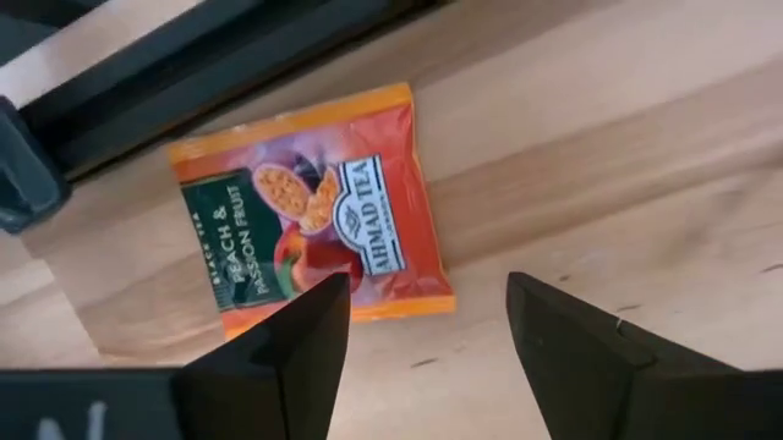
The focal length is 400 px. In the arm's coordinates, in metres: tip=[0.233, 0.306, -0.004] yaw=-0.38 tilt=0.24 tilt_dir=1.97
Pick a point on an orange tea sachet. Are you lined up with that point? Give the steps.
Orange tea sachet: pixel (306, 209)
Going straight down, the gripper lands at: (433, 285)
Error right in the image ≈ -0.037 m
Error up in the image ≈ 0.022 m
Image right, in the arm's axes = (cos(yaw), sin(yaw)) = (cos(-0.38), sin(-0.38)) = (0.929, -0.371)
Image up, in the arm's axes = (-sin(yaw), cos(yaw)) = (0.371, 0.929)
Move = error right × image right + error up × image up = -0.037 × (0.929, -0.371) + 0.022 × (0.371, 0.929) = (-0.026, 0.034) m
Target = tip + move = (0.233, 0.306) + (-0.026, 0.034) = (0.207, 0.340) m
Length of the move = √((-0.026)² + 0.034²) = 0.043 m
Lined up (within 0.02 m)? 0.043 ≥ 0.02, so no
